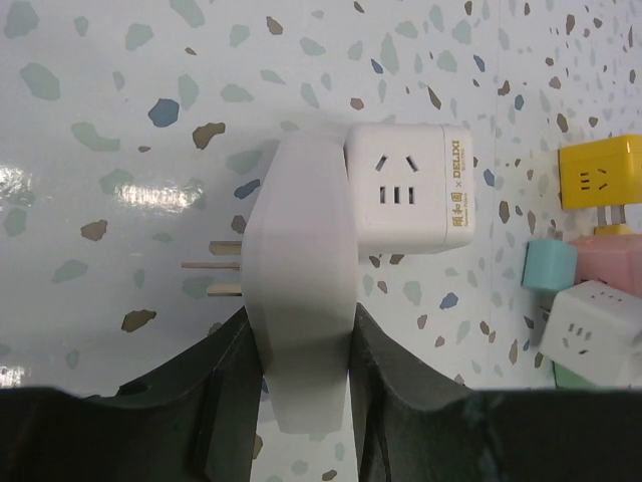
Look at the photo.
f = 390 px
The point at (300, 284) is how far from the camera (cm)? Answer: 10.3 cm.
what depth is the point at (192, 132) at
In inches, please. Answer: 7.6 in.
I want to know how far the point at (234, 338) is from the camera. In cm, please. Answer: 10.3 cm.
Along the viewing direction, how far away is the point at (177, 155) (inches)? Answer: 7.5 in.
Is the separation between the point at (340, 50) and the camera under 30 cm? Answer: Yes.
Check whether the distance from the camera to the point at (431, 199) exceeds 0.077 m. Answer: Yes.
